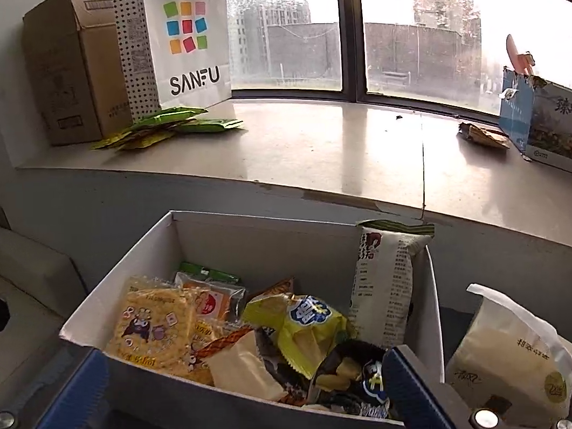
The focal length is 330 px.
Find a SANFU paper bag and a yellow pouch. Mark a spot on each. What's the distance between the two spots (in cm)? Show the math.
SANFU paper bag: at (171, 14), depth ≈ 62.4 cm
Yellow pouch: at (308, 328), depth ≈ 26.1 cm
Offset in the image plane ≈ 66.7 cm
Depth offset = 62.4 - 26.1 = 36.3 cm
Distance = sqrt(offset in the image plane^2 + depth offset^2) = sqrt(66.7^2 + 36.3^2) = 75.9 cm
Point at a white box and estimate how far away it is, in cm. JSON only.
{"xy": [263, 250], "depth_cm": 37.2}
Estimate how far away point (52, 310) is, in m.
0.832
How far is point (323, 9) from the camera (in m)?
0.675
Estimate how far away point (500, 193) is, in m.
0.332
